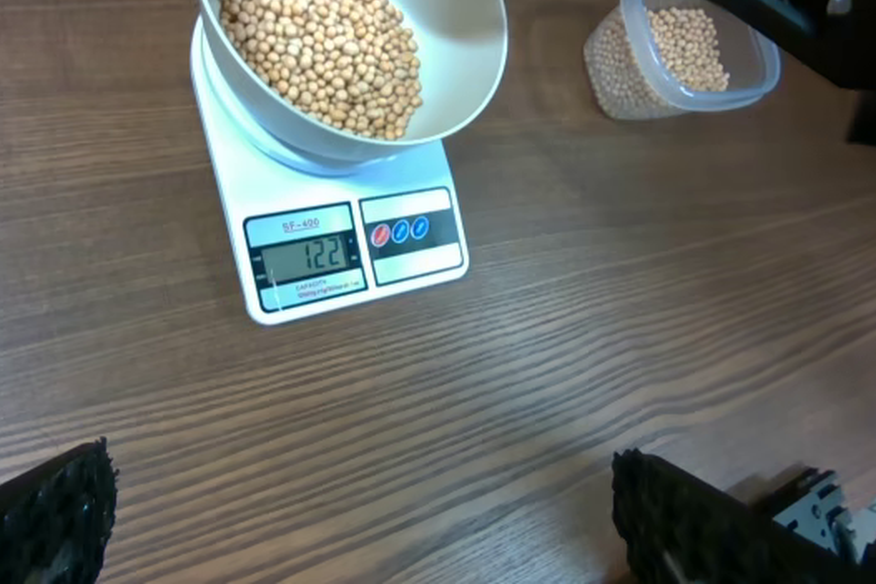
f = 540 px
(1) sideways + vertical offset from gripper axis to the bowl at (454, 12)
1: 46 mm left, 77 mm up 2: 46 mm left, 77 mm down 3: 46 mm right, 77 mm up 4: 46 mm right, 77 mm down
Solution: 3: 46 mm right, 77 mm up
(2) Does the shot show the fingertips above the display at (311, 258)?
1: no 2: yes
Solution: 1: no
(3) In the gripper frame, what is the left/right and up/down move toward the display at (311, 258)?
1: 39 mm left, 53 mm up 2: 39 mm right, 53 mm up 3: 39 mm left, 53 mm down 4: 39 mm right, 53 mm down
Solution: 3: 39 mm left, 53 mm down
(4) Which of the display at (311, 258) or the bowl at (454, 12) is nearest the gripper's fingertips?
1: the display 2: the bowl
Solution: 1: the display
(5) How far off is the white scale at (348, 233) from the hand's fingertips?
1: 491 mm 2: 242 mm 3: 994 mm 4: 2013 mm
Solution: 2: 242 mm
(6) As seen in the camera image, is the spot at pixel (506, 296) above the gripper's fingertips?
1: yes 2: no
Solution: 1: yes
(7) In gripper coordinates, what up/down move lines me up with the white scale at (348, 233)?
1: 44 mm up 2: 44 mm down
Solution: 2: 44 mm down
